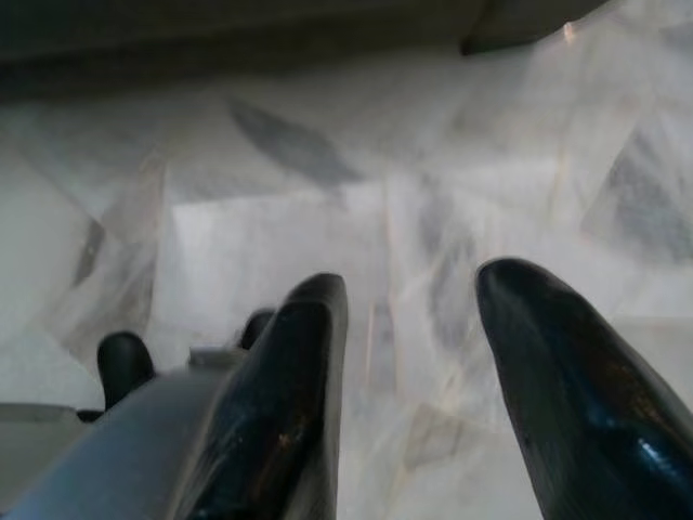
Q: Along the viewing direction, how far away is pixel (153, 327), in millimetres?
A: Approximately 624 mm
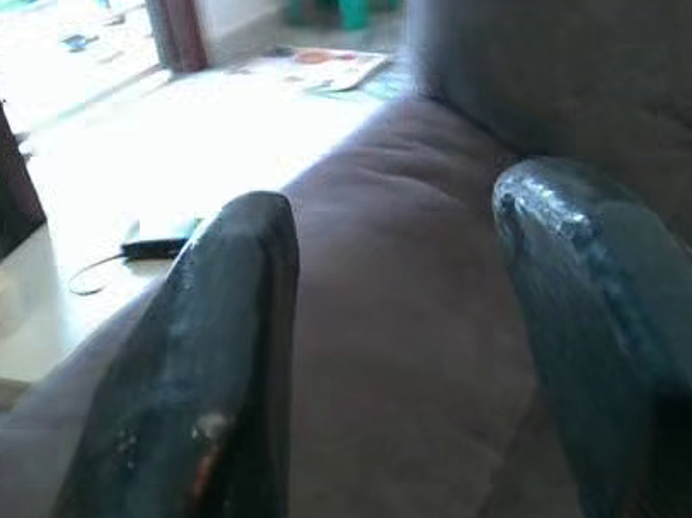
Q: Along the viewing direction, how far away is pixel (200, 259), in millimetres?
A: Approximately 72 mm
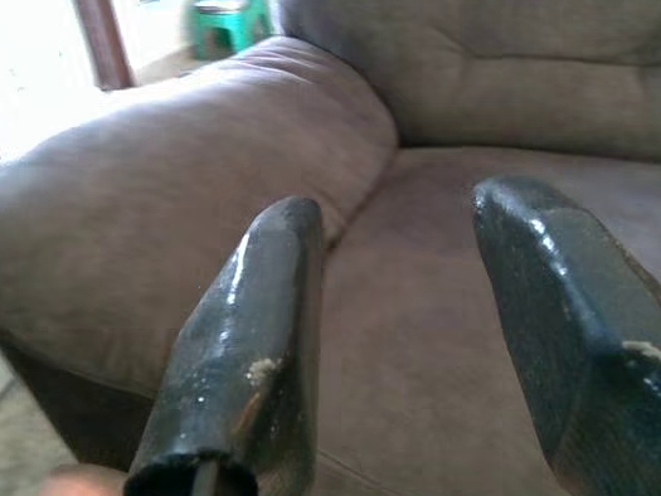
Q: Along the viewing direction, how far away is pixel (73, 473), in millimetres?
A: Approximately 458 mm
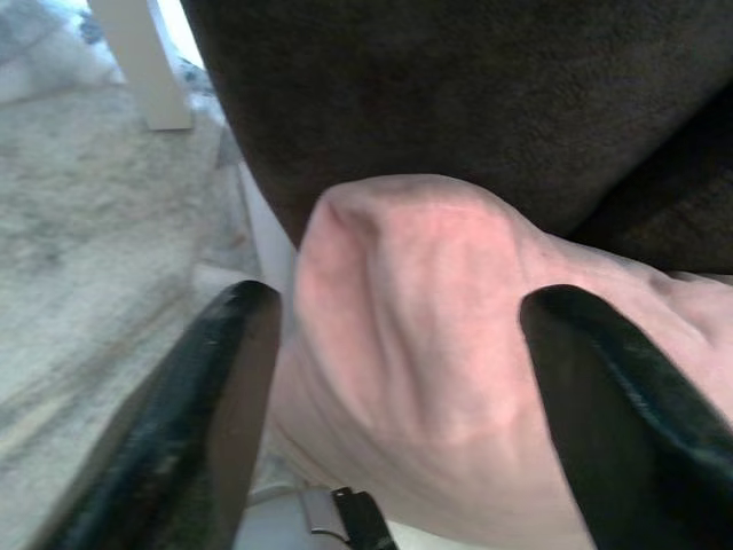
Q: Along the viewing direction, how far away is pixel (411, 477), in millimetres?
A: Approximately 216 mm
